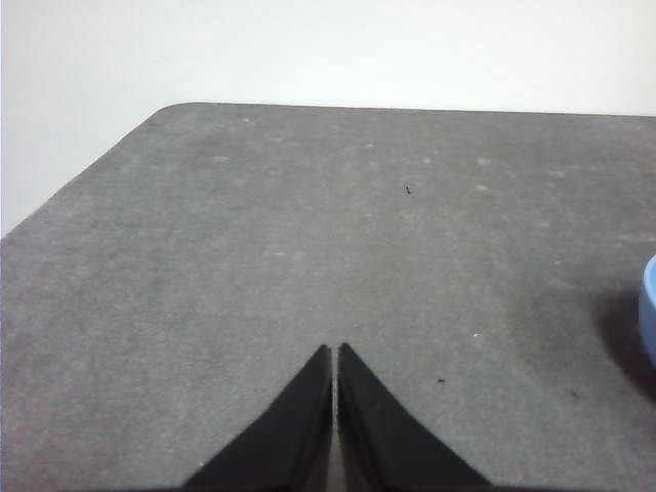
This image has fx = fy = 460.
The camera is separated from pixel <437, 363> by 276 millimetres.
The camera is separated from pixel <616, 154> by 559 millimetres.
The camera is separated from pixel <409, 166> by 517 millimetres.
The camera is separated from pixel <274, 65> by 657 millimetres.
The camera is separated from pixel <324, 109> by 681 millimetres.
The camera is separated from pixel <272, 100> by 681 millimetres.
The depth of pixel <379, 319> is 306 millimetres.
